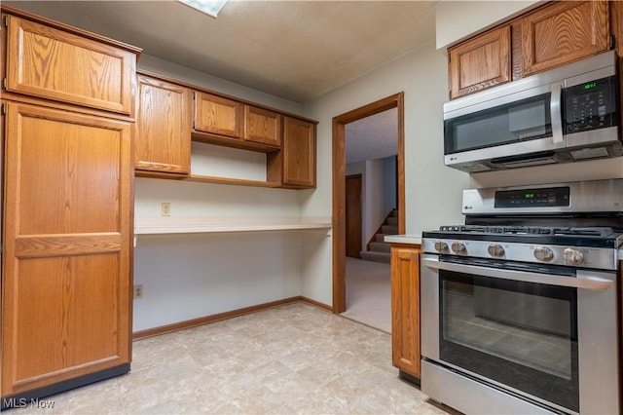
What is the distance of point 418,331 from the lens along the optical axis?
1709mm

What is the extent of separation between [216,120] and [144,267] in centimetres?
141

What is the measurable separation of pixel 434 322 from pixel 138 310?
2314mm

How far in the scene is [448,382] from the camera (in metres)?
1.54

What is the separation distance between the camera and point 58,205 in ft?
5.60

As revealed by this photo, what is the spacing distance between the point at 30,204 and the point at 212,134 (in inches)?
53.5

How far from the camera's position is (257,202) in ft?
10.8

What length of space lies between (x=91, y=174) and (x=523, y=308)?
7.88ft

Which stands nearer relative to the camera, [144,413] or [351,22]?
[144,413]

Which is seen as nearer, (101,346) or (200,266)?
(101,346)

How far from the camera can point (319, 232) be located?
339 centimetres

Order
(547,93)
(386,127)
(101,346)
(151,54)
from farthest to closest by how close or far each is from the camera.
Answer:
(386,127) > (151,54) > (101,346) > (547,93)

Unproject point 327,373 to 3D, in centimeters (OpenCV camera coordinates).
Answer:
(10, 107, 193)

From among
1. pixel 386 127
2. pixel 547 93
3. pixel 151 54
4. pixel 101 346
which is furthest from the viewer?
pixel 386 127

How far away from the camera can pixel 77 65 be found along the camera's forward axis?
1768mm

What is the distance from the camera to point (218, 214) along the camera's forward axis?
2986 mm

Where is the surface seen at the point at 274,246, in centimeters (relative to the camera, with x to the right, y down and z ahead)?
(-42, 45, 342)

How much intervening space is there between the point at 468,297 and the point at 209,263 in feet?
7.50

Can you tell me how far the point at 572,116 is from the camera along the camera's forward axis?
4.50 ft

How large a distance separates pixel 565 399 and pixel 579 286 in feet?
1.50

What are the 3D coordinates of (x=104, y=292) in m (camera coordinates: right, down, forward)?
(-1.27, 0.52, 1.83)

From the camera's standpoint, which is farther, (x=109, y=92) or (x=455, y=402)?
(x=109, y=92)

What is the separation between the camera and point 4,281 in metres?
1.55
